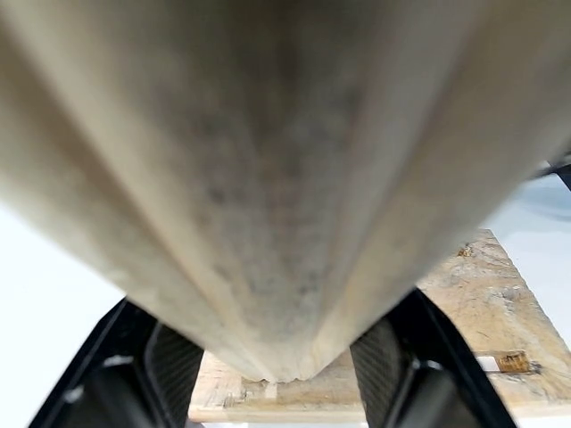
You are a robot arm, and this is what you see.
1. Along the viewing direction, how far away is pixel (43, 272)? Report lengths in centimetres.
19.5
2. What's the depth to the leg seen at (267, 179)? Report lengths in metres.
0.038
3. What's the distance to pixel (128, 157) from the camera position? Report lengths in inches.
1.5
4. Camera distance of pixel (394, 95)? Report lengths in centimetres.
3.3
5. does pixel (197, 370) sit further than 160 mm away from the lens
No.
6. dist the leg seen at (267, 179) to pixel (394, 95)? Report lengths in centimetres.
1.9
